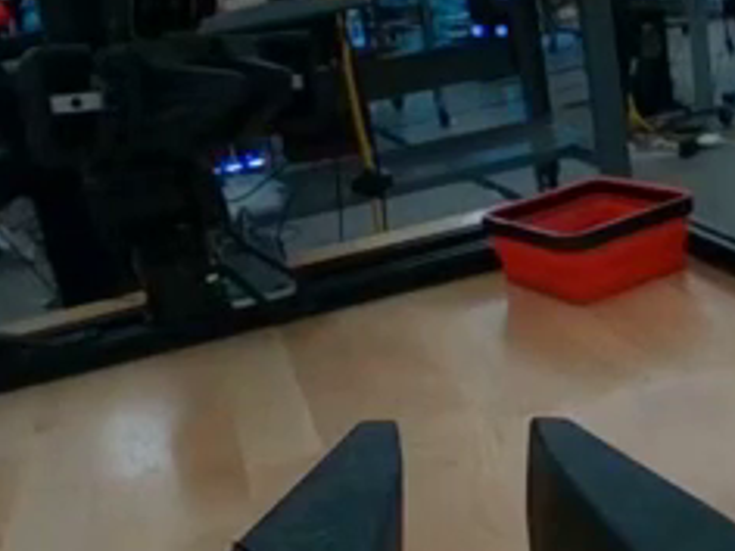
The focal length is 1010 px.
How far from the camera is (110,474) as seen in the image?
0.570 metres

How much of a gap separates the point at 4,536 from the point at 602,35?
2687 millimetres

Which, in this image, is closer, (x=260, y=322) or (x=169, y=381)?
(x=169, y=381)

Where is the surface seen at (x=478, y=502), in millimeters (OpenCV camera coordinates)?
(51, 106, 470)

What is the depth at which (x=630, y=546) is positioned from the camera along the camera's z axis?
0.075 metres

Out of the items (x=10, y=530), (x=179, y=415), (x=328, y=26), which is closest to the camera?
(x=10, y=530)

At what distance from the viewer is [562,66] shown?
345.3 centimetres

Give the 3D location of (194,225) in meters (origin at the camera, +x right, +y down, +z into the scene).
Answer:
(-0.128, -0.037, 0.748)

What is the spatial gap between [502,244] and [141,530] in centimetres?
35.5

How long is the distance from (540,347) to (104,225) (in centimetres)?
32.3

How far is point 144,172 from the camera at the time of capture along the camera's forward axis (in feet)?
2.350

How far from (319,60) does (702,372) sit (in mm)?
750

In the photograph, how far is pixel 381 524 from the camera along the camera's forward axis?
80mm

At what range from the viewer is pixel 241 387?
25.98 inches

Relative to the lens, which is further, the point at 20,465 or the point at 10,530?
the point at 20,465

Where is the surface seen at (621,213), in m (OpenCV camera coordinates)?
(0.188, -0.046, 0.754)

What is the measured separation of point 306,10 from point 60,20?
0.553 m

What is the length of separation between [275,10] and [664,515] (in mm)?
1143

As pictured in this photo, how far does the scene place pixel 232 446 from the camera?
0.576m

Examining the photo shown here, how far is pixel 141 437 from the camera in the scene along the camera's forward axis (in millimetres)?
613

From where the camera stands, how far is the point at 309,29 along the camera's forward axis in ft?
3.828

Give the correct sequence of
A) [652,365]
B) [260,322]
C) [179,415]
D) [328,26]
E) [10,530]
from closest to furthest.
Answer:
[10,530] → [652,365] → [179,415] → [260,322] → [328,26]

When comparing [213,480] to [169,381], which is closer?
[213,480]
